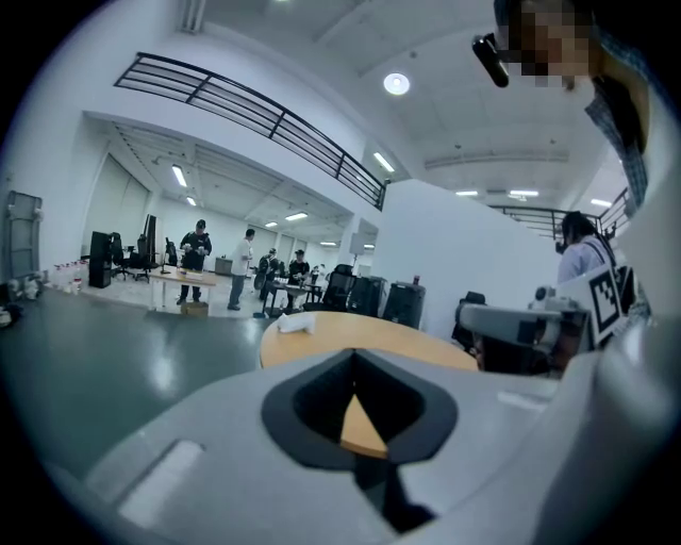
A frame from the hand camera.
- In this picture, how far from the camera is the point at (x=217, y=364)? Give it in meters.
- About 1.127 meters.
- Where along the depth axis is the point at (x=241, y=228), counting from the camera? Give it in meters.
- About 4.523 meters.
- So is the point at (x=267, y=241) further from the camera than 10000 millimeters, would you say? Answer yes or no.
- No.
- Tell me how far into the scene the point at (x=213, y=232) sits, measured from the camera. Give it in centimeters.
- About 396.2 centimeters.
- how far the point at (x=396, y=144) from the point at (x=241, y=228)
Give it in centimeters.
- About 518.9 centimeters.
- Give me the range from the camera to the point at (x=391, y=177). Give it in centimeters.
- About 431.6 centimeters.
